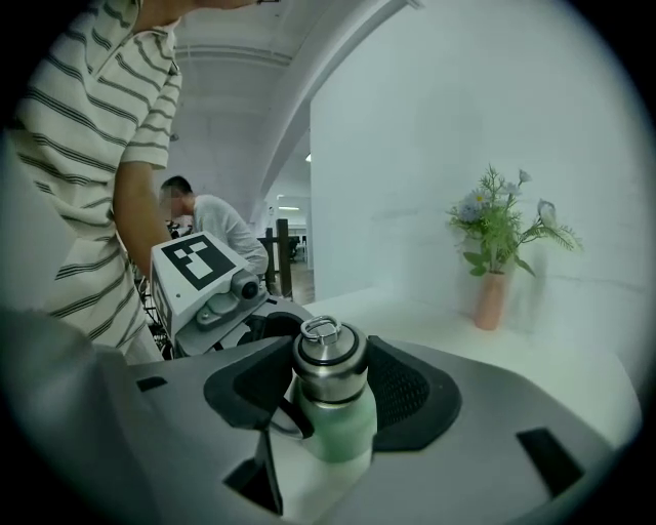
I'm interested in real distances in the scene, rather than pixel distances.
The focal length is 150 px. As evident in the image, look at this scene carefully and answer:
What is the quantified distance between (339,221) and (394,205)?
0.33 m

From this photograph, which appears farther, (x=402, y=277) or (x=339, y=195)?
(x=339, y=195)

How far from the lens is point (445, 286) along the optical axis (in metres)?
0.37

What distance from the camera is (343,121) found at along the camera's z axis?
62.7cm

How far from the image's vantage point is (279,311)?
157 mm

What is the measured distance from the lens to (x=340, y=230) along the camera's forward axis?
77.8 cm

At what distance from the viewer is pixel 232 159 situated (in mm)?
2622

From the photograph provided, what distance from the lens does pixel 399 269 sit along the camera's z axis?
1.648ft

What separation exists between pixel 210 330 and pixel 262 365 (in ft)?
0.23

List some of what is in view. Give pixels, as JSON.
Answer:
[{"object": "bottle", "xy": [339, 431]}]

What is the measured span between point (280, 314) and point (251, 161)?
3880 millimetres

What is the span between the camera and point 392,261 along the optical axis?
52.7cm

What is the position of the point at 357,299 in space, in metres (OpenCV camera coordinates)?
(0.094, 0.123, 0.499)

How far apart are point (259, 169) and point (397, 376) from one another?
13.313 feet

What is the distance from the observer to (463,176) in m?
0.28

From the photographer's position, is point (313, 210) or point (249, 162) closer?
point (313, 210)

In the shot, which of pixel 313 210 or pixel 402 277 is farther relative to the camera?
pixel 313 210

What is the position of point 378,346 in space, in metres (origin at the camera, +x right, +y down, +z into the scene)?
(0.028, 0.046, 0.078)
